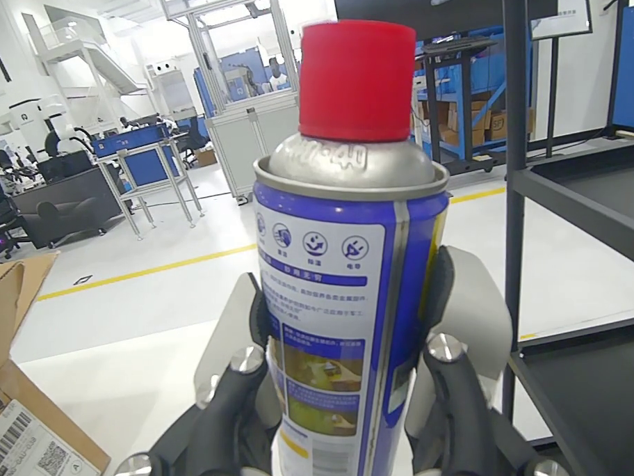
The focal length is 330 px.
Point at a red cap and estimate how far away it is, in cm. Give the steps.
Position in the image: (356, 71)
Endpoints: (300, 78), (411, 83)
Apparent size = √((411 - 300)² + (83 - 78)²) = 111 px
Physical size ≈ 3.0 cm
Distance = focal length × physical size / apparent size = 330 × 3.0 / 111 = 8.9 cm
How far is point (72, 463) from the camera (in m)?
0.308
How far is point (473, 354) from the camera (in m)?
0.086
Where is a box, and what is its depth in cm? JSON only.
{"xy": [11, 474], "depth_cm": 25.1}
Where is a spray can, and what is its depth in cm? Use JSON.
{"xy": [351, 204], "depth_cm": 8.5}
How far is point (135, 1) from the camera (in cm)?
447.8
